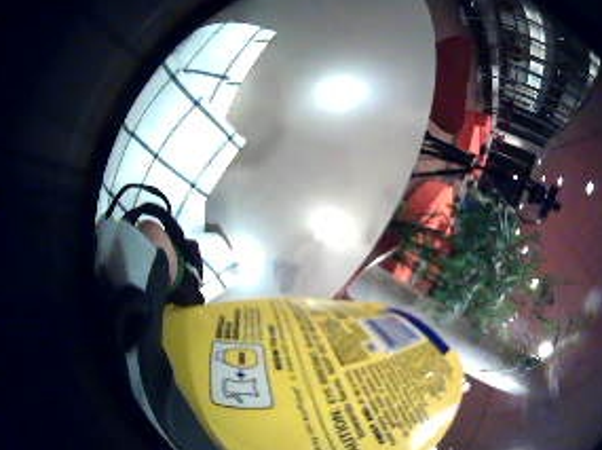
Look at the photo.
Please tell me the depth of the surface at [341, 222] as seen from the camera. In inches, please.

Close to 11.2 in.

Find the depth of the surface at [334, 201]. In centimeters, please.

Roughly 25.5 cm from the viewpoint.

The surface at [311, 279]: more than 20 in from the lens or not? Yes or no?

no

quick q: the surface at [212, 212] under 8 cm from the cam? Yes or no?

no

